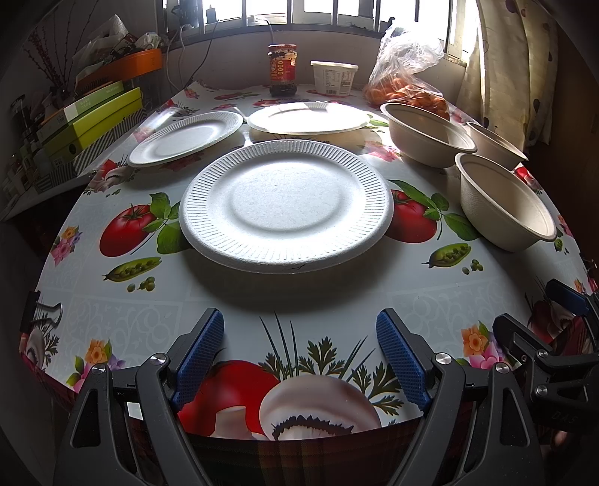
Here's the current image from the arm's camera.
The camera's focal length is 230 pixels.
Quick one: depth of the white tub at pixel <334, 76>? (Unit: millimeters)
420
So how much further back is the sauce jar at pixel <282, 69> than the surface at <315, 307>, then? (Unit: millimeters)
271
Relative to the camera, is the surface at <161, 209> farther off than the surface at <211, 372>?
Yes
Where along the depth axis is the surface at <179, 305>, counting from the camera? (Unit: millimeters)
125
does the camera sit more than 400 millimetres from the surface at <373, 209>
No
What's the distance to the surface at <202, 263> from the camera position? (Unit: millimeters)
147
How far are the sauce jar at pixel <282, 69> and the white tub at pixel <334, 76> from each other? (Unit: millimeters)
121
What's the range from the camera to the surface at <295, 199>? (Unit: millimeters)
185
